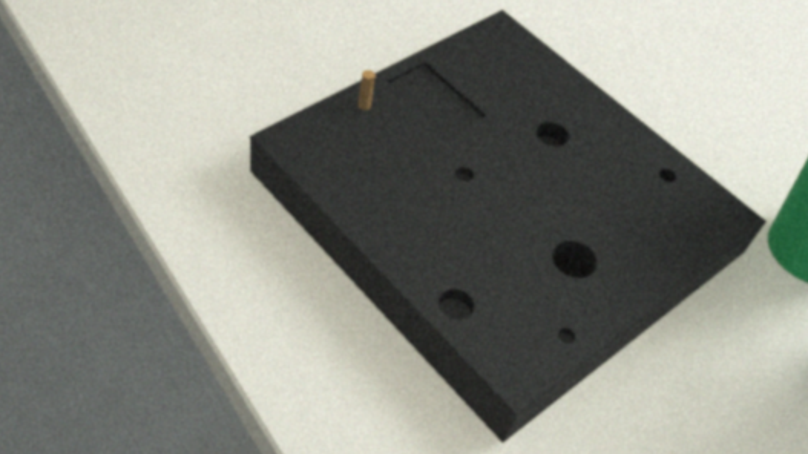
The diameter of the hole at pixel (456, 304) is 0.7 in.
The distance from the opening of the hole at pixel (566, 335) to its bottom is 0.2 in.
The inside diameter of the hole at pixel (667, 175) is 0.4 in.
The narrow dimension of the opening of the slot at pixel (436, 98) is 1.1 in.
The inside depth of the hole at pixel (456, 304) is 0.3 in.
